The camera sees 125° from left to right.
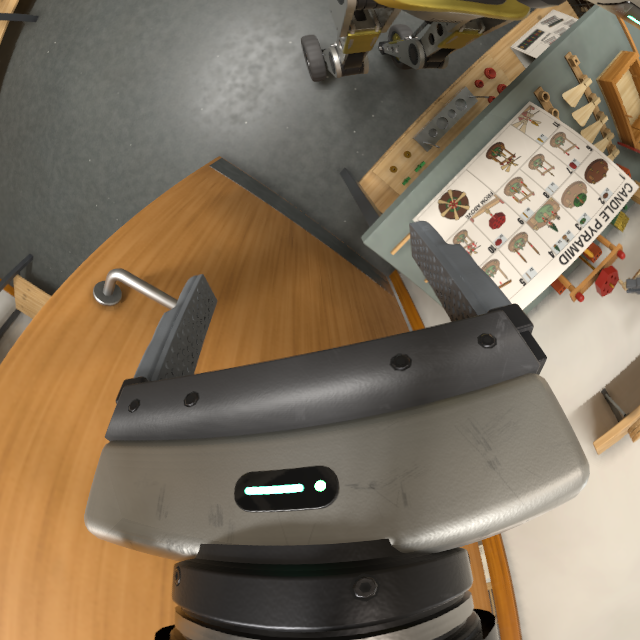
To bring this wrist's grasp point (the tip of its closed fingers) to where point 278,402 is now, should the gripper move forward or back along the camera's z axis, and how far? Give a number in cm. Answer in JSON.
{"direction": "back", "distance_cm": 9.0}

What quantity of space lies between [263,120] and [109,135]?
2.588 ft

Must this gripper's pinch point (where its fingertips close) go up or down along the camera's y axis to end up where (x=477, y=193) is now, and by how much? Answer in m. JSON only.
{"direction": "up", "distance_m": 0.229}

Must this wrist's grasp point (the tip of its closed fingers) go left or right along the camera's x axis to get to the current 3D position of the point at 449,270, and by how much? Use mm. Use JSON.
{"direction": "right", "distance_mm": 56}

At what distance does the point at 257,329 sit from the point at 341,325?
0.33 metres

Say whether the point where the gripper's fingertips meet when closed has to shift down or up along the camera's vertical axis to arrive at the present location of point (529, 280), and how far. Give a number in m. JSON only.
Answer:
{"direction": "up", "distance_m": 0.042}

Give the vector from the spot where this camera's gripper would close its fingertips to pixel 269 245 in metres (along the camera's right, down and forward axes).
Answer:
(-0.149, -0.200, 0.725)

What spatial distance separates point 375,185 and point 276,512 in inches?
48.32

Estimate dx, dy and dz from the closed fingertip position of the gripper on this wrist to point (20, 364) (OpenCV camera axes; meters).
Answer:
(-0.361, 0.085, 0.071)

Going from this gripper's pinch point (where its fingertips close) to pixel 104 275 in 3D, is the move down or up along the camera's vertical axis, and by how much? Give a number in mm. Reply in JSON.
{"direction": "up", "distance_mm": 45}

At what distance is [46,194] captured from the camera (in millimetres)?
1063

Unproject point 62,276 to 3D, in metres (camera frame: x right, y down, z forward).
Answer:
(-1.752, -0.296, 1.430)

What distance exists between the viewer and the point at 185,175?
3.855 ft

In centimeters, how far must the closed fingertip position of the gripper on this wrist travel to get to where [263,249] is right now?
72.2

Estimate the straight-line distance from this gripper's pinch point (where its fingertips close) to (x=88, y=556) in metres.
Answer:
0.36

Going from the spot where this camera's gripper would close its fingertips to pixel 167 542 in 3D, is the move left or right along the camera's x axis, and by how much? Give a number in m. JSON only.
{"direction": "left", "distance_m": 0.022}

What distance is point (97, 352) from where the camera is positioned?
319 mm

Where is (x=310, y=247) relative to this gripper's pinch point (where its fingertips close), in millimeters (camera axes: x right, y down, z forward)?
(-29, -248, 948)

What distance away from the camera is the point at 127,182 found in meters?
1.14

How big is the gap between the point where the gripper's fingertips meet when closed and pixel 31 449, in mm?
353
